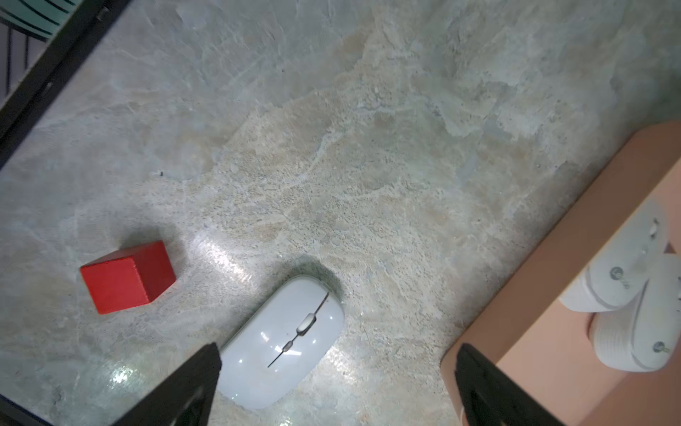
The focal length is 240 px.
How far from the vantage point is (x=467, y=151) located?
0.173 meters

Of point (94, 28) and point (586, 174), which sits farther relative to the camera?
point (586, 174)

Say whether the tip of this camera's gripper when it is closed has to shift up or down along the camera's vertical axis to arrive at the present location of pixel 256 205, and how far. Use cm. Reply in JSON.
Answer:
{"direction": "up", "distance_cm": 5.8}

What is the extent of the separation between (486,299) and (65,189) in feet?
1.030

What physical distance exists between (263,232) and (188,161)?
0.065 m

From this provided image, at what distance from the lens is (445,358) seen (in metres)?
0.200

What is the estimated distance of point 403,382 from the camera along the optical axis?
0.681 feet

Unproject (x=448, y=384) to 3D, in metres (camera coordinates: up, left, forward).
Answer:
(-0.124, -0.090, 0.188)

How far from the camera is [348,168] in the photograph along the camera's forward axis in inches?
6.61

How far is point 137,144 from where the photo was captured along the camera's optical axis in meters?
0.153

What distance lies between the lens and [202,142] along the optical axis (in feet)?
0.512

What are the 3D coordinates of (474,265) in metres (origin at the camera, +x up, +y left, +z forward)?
(-0.036, -0.111, 0.191)

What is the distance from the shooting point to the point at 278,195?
16.7 centimetres

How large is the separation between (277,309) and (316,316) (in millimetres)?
27

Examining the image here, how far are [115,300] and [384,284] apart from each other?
175 millimetres

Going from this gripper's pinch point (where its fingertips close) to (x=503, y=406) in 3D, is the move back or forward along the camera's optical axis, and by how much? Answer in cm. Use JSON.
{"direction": "back", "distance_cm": 2.9}

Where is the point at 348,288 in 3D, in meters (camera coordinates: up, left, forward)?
(-0.052, -0.009, 0.186)

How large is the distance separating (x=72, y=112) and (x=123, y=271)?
0.324 ft

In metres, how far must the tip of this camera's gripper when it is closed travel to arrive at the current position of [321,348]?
0.081

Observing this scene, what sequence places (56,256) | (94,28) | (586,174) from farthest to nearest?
(586,174) > (56,256) > (94,28)

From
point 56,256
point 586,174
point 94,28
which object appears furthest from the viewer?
point 586,174

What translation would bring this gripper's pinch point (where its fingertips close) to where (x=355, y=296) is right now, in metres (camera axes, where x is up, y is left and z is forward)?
(-0.008, -0.015, 0.092)

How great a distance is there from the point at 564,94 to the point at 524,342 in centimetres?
19.0

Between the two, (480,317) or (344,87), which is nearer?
(344,87)

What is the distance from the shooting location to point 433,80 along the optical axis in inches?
6.36

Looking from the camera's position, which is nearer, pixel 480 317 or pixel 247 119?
pixel 247 119

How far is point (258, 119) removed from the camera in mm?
157
